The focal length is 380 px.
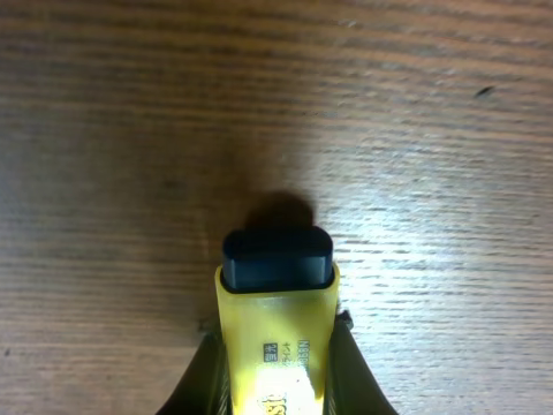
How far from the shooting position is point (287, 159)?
3.01 inches

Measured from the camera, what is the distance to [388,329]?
10.3 centimetres

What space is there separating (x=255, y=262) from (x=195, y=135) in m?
0.027

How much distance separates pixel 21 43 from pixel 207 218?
0.149 ft

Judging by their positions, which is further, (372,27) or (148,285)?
(148,285)

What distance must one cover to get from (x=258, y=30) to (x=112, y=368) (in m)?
0.092

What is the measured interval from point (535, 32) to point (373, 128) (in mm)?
34

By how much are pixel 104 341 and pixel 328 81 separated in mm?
84

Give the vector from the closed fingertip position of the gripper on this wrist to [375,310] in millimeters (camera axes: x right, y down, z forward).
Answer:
(26, -7, 4)

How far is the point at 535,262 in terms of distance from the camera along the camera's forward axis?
0.314ft

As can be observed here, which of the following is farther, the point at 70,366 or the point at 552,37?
the point at 70,366

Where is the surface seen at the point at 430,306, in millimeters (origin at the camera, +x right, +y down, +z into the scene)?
(41, 26, 100)

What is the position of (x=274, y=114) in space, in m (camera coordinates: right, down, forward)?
(0.000, -0.018, 0.072)

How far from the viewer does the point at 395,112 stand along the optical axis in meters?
0.074

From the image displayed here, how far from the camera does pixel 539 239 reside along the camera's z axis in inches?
3.63

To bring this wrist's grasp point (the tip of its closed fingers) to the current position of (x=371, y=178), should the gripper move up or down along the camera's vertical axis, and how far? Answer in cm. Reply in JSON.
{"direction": "up", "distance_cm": 4.1}

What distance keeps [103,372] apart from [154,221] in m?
0.051

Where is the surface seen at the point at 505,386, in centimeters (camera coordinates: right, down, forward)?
(7.4, 5.8, 12.0)

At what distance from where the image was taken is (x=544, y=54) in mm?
71

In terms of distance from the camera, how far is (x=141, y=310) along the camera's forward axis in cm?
9.2

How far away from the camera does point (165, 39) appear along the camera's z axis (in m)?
0.064

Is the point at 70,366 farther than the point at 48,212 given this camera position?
Yes

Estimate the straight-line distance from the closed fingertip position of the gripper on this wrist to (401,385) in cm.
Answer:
4.8

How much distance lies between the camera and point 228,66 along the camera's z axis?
0.220 ft

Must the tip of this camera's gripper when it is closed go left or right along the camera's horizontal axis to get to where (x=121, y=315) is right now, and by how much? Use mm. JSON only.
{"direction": "left", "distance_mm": 39}
